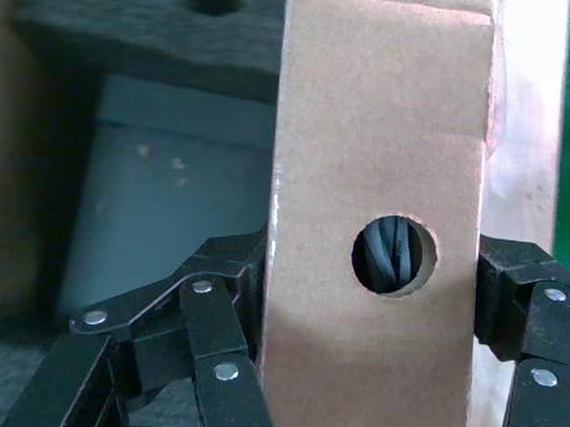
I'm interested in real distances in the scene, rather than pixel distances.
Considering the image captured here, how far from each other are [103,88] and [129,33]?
0.332 ft

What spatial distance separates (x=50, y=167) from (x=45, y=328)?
148mm

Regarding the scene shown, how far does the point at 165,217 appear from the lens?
511mm

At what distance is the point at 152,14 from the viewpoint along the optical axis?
1.341 ft

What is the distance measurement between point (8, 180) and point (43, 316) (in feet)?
0.395

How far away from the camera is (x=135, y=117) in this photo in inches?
19.69

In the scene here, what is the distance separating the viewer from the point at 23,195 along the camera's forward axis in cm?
47.6

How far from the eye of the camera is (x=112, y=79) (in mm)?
492

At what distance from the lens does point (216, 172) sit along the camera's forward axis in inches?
20.26

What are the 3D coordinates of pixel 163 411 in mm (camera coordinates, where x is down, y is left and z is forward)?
(133, 81, 377)

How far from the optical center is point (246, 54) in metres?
0.414

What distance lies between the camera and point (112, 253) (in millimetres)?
505

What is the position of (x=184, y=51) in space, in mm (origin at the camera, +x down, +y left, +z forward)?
(-121, 74, 415)

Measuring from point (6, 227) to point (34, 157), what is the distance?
0.065m

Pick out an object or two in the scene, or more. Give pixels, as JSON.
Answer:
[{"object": "cardboard box", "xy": [388, 123]}]
